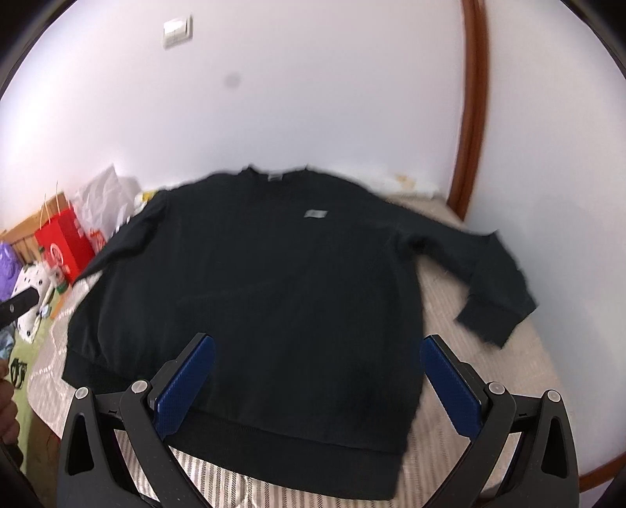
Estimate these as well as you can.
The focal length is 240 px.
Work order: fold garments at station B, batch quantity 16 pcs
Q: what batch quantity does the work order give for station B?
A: The work order gives a batch quantity of 16 pcs.
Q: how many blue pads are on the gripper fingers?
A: There are two blue pads, one on each finger.
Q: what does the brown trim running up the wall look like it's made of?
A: Wood, by the look of it
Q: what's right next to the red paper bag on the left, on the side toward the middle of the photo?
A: A white plastic bag is right next to the red one.
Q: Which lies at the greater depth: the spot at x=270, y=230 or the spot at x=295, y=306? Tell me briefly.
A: the spot at x=270, y=230
